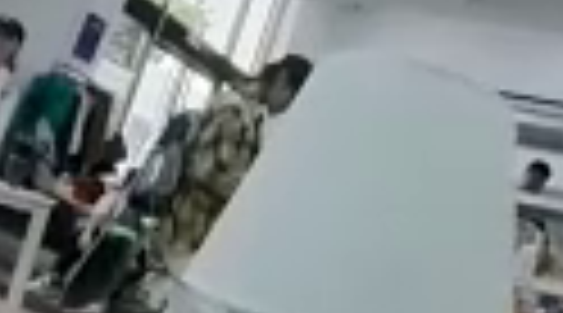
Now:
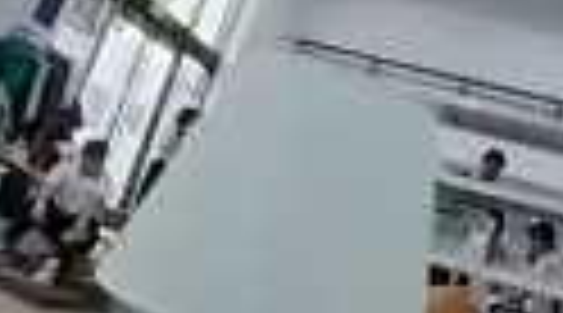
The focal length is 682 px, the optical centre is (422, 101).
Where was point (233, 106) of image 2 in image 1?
[313, 106]
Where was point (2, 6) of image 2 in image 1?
[42, 44]
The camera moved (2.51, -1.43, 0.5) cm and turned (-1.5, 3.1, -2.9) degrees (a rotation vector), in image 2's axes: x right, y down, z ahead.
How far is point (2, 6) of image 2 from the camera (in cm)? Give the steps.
Same point in image 1: (42, 44)
Lens distortion: too large to triangulate
Depth by eye ≈ 516.2 cm
